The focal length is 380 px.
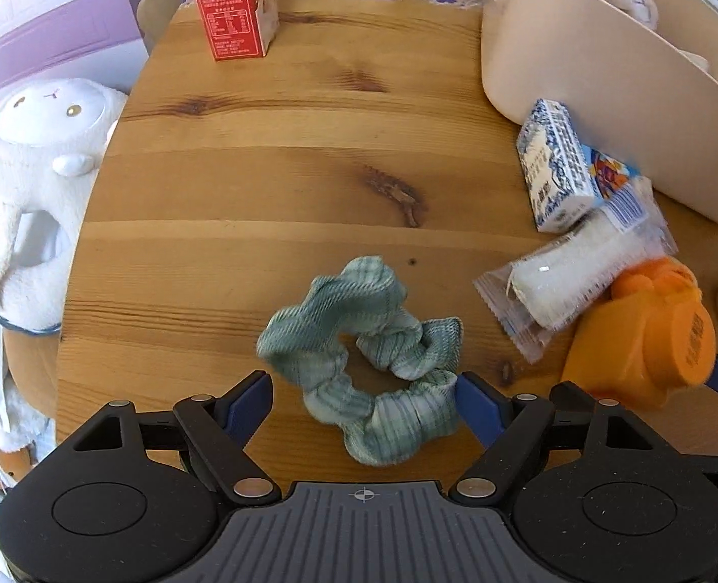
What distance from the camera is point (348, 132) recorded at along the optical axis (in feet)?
0.619

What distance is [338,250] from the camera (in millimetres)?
172

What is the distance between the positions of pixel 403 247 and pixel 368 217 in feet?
0.071

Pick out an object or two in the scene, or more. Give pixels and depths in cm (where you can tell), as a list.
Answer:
- green ruffled scrunchie (362, 356): 16.5 cm
- round wooden table (265, 184): 18.0 cm
- plush toy (28, 184)
- bottle (645, 331)

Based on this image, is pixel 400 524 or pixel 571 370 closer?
pixel 400 524

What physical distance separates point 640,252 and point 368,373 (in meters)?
0.153

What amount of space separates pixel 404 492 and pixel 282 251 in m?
0.131

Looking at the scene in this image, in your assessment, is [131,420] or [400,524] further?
[131,420]

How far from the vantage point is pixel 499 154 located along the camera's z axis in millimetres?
189

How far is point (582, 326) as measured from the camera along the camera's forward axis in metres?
0.164

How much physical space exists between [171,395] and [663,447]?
0.596 ft

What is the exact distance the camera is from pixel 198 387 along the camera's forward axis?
155 millimetres

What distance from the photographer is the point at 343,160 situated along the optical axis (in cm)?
18.4

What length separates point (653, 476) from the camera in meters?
0.050

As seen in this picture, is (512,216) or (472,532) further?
(512,216)

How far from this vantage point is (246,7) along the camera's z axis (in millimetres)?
166

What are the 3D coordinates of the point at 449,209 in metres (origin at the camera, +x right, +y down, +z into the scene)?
(0.044, -0.040, 0.180)

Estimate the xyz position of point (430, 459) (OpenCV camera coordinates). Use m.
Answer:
(0.032, 0.076, 0.156)
